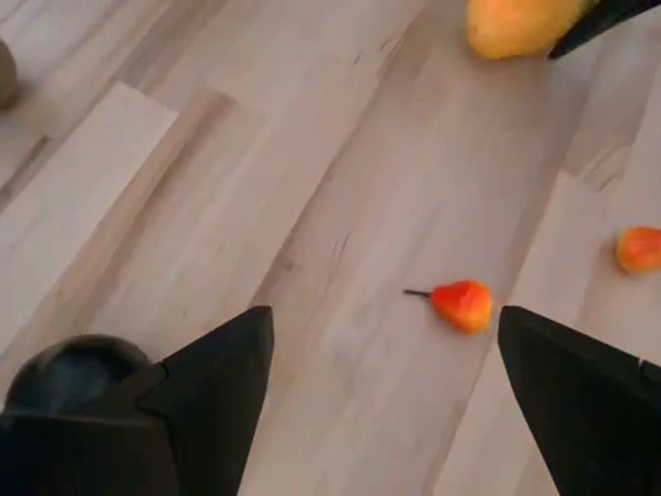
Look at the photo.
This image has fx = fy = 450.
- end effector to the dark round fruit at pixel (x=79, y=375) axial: 60 millimeters
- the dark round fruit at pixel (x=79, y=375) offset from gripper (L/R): left: 124 millimeters
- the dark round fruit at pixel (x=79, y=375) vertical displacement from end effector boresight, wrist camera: down: 57 millimeters
